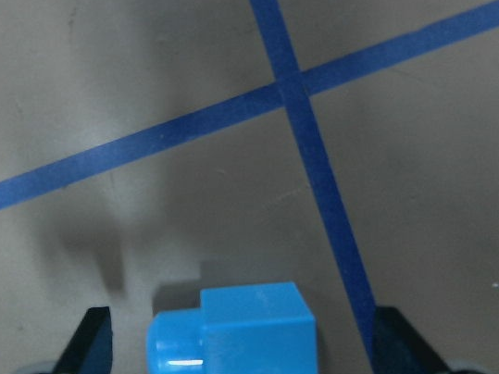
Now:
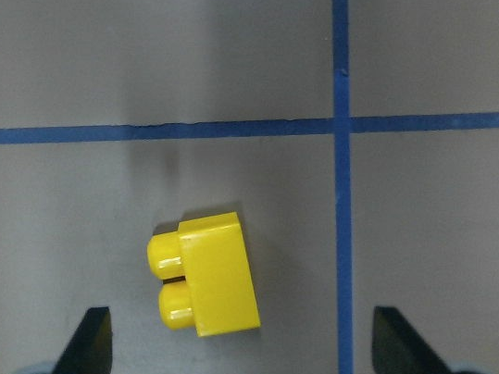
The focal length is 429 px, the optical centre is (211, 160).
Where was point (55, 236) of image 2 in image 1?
out of view
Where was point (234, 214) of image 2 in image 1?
out of view
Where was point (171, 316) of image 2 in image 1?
out of view
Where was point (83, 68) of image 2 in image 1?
out of view
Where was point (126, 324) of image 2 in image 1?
out of view
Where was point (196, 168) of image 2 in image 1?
out of view
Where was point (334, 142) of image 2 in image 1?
out of view
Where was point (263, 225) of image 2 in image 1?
out of view
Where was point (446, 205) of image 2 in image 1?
out of view
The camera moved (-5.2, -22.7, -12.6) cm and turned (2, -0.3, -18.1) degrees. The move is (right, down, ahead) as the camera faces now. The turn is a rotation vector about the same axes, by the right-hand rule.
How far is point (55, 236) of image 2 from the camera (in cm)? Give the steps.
Match in image 1: out of view, so can't triangulate
Depth by eye ≈ 27.3 cm
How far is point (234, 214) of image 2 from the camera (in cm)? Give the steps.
Match in image 1: out of view, so can't triangulate
Depth by eye ≈ 26.5 cm
